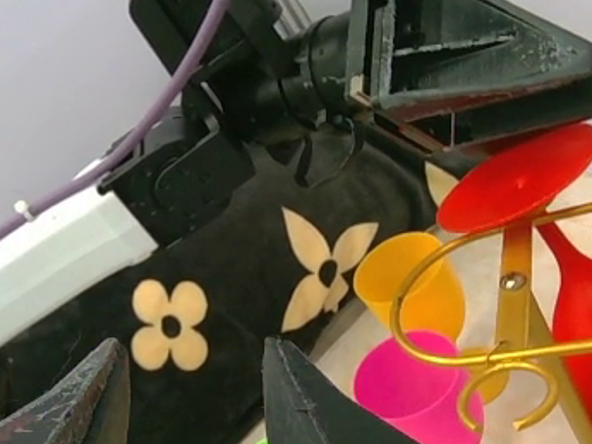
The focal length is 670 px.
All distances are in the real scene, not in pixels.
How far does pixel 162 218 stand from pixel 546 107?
214 millimetres

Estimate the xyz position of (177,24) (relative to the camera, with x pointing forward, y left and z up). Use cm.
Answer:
(36.1, 6.4, 10.6)

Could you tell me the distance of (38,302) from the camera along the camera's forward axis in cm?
41.6

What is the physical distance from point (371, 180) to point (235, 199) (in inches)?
6.70

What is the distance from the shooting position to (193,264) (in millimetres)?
739

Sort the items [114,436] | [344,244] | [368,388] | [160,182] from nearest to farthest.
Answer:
1. [114,436]
2. [160,182]
3. [368,388]
4. [344,244]

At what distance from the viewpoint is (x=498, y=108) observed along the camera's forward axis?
321mm

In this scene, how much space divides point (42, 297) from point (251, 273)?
361 mm

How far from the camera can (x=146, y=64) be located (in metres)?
0.890

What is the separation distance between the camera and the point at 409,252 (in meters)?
0.628

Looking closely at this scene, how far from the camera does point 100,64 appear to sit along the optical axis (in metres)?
0.855

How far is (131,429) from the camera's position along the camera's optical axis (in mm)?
716

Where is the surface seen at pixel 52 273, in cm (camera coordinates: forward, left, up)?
(40.6, 15.3, -3.2)

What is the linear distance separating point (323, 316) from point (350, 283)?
0.167ft

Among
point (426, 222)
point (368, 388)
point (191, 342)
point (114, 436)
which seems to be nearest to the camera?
point (114, 436)

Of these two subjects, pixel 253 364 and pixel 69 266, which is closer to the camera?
pixel 69 266

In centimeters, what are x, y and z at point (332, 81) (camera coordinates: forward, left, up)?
(34.9, -1.7, 7.1)

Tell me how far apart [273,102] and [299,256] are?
41.6 cm

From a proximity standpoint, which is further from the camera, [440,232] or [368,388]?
[440,232]

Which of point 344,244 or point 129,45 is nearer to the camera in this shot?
point 344,244

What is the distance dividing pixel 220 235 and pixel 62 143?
0.862 feet

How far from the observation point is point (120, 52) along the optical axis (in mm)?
868

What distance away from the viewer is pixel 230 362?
75.5cm
